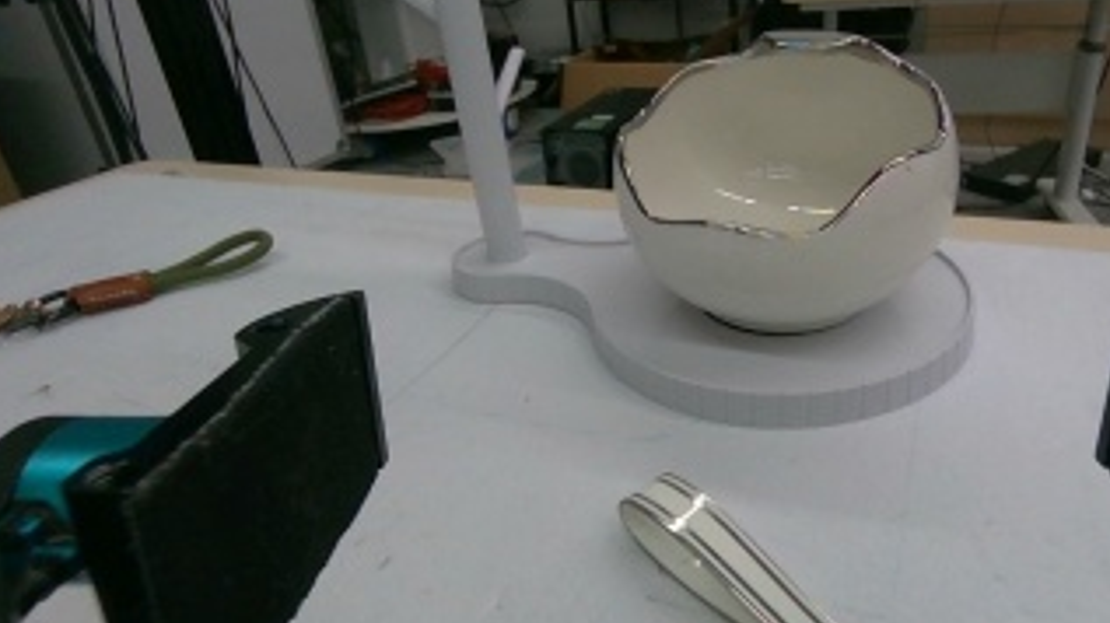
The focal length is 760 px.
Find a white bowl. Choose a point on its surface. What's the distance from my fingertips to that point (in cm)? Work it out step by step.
Where the fingertips would meet: pixel (718, 348), depth ~ 11.2 cm
White bowl: pixel (789, 148), depth ~ 35.0 cm
Forward = object depth - fingertip depth = 35.0 - 11.2 = 23.8 cm
Right of the fingertips ~ 5.2 cm
Down from the fingertips ~ -7.4 cm
Total distance = sqrt(forward**2 + right**2 + down**2) = sqrt(23.8**2 + 5.2**2 + (-7.4)**2) = 25.5 cm
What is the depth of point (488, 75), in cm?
35.5
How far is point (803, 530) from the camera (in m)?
0.233
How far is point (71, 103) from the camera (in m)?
1.819
